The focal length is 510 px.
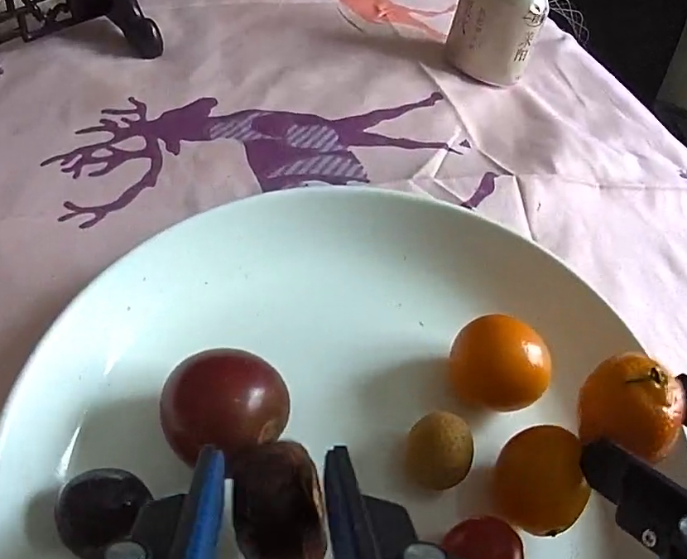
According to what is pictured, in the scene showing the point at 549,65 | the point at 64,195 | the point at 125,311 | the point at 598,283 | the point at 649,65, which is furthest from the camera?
the point at 649,65

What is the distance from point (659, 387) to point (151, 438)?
168mm

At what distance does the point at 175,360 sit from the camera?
0.565 feet

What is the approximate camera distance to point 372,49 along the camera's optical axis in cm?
35.7

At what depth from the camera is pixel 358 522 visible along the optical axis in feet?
0.27

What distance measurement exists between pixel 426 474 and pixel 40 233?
194 mm

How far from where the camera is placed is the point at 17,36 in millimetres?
296

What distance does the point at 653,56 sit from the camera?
1129 mm

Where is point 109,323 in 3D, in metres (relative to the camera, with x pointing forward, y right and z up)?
(0.160, -0.079, -0.014)

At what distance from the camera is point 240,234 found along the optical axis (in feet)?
0.63

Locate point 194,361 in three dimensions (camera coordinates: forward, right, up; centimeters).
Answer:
(14.5, -4.4, -2.4)

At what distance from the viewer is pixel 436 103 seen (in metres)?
0.32

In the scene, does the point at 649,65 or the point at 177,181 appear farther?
the point at 649,65

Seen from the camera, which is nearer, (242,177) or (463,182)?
(242,177)

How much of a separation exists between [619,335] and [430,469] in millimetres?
105

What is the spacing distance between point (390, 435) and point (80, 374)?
0.11 meters

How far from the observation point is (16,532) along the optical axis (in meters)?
0.11
